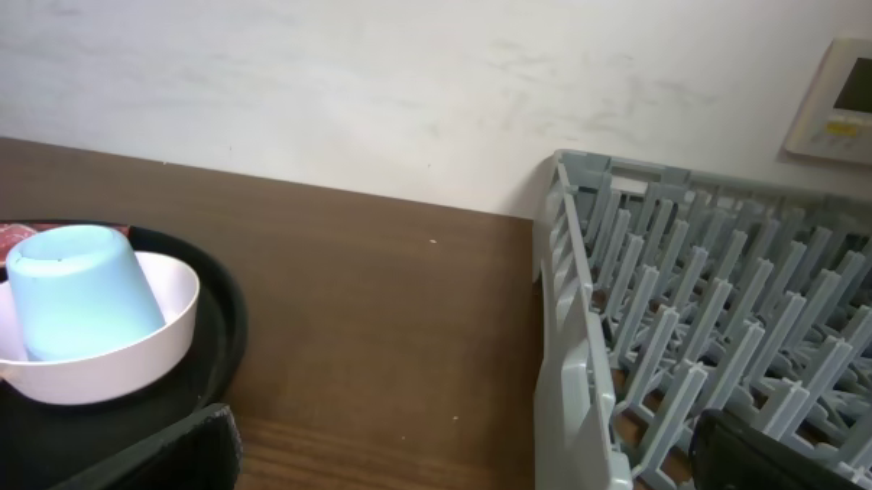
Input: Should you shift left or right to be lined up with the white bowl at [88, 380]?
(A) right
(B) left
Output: B
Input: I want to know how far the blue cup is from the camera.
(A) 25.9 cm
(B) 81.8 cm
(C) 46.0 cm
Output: A
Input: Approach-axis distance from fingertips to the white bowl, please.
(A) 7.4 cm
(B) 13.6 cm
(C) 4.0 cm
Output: B
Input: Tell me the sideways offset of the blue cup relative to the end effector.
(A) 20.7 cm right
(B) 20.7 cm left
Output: B
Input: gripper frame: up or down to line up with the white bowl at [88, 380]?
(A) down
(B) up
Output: A
